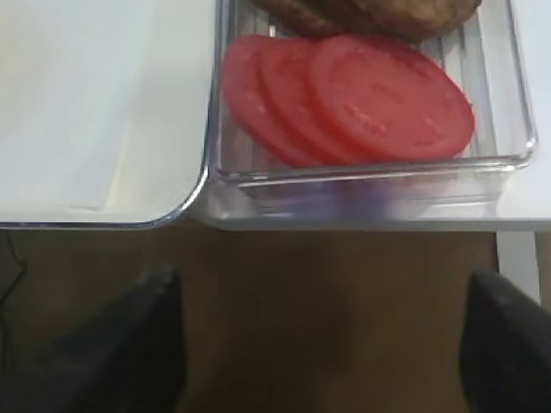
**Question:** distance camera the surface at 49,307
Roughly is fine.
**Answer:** 1234 millimeters

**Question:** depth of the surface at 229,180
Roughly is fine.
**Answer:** 265 millimeters

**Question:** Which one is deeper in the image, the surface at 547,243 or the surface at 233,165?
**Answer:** the surface at 547,243

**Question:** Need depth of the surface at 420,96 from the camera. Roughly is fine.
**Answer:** 291 millimeters

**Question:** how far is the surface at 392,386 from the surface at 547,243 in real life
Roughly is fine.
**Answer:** 379 millimeters

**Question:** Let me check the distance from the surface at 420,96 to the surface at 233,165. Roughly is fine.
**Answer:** 93 millimeters

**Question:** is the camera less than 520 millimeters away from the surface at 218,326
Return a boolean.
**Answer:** false

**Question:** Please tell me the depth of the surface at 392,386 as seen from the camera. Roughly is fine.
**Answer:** 1108 millimeters

